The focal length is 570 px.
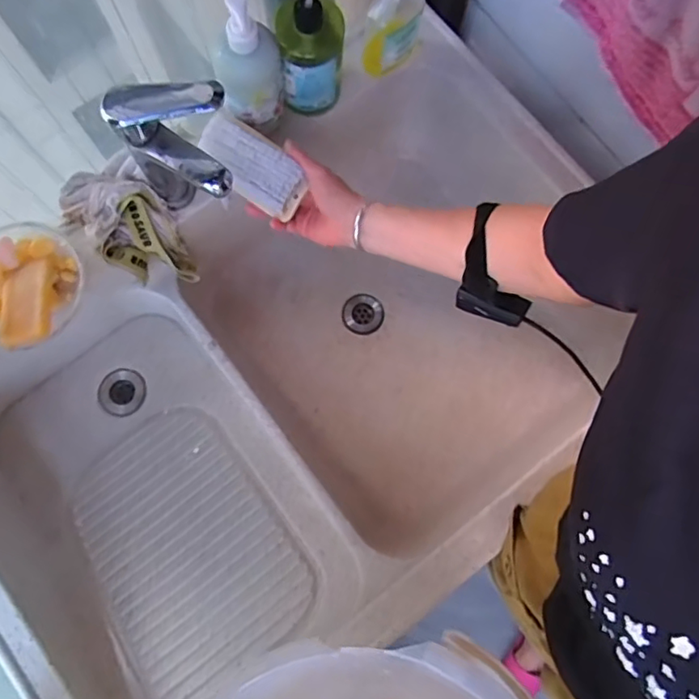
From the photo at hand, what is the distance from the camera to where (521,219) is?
0.49 m

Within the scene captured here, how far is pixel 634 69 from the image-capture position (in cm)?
58.5

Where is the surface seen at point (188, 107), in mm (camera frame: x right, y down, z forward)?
(-154, -229, 543)

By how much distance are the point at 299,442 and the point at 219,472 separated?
14.3cm

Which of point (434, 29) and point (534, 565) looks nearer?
point (534, 565)

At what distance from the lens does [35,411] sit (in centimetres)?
75.0

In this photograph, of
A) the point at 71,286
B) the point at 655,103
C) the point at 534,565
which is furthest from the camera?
the point at 71,286

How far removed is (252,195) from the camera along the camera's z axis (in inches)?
24.76

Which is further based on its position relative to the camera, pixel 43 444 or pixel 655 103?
pixel 43 444

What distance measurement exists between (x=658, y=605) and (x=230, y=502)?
0.51 m

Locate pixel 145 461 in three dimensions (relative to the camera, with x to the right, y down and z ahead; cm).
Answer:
(-26.6, 14.7, 72.5)

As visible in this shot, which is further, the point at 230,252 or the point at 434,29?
the point at 230,252

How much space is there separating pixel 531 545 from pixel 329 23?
0.59 m

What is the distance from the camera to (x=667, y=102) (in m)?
0.58

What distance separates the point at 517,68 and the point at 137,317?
0.62 metres

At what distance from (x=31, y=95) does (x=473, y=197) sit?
1.995 ft

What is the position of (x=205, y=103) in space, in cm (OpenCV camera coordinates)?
(-13.8, -23.3, 54.2)

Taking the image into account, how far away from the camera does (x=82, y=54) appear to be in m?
0.73

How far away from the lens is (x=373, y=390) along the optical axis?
84.6 cm

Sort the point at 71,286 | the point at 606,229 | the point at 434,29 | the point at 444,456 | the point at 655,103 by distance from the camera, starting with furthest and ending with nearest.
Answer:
the point at 444,456
the point at 434,29
the point at 71,286
the point at 655,103
the point at 606,229

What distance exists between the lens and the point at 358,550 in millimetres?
623

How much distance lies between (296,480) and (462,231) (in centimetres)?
34.8

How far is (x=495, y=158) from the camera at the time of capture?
0.74 m
